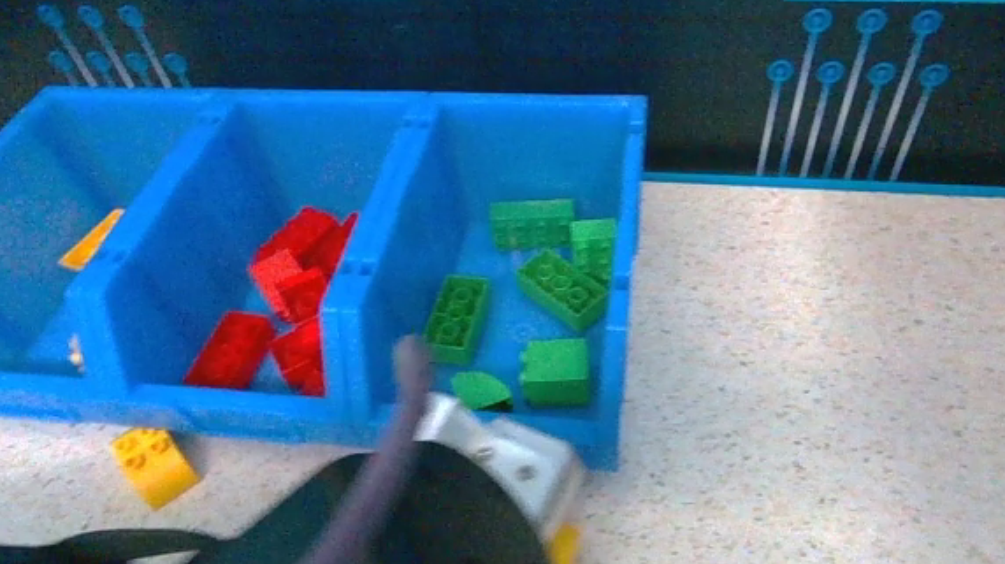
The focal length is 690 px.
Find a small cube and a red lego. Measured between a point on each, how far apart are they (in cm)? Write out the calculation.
Small cube: pixel (557, 366), depth ≈ 42.7 cm
Red lego: pixel (229, 361), depth ≈ 45.9 cm
Gap in the image plane ≈ 22.0 cm
Depth gap = 45.9 − 42.7 = 3.2 cm
Distance = √(gap in the image plane² + depth gap²) = √(22.0² + 3.2²) = 22.2 cm
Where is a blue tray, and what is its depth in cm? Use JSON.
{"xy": [206, 167], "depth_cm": 46.5}
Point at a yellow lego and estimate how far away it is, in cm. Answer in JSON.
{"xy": [155, 466], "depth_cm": 42.3}
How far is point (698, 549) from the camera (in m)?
0.391
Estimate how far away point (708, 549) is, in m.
0.391
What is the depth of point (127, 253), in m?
0.402
